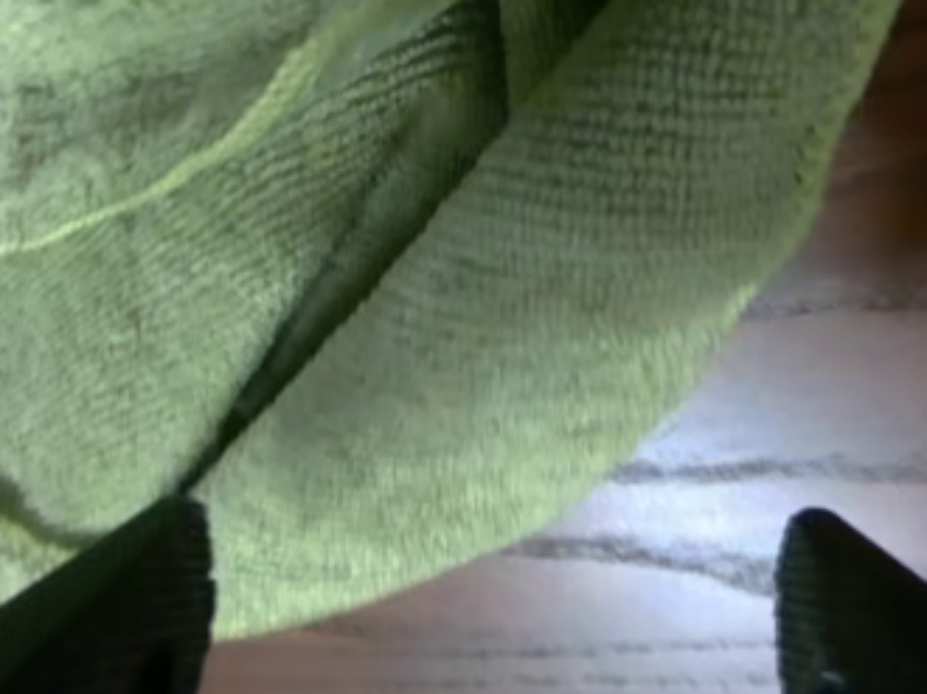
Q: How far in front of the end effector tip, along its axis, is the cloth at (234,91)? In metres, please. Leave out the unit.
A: 0.05
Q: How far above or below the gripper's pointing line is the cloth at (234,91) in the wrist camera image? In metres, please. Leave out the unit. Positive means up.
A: 0.04
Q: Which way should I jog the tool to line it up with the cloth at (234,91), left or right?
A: left
